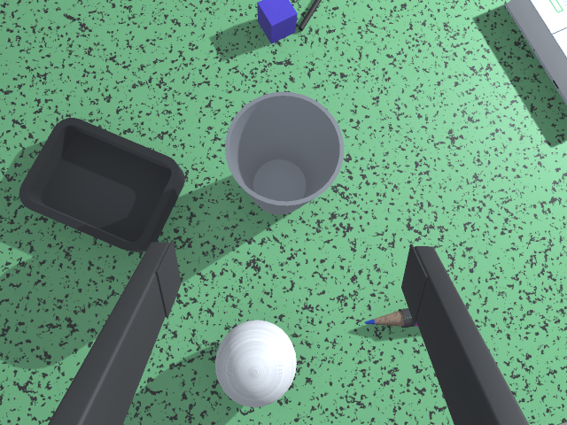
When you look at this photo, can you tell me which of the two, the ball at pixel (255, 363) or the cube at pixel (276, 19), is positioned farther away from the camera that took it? the cube
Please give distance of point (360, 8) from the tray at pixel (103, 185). 12.9 inches
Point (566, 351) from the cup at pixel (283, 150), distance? 13.0 inches
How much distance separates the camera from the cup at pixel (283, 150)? 13.9 inches
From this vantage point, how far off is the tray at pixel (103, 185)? 14.2 inches
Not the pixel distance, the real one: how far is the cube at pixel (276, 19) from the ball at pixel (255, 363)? 12.5 inches
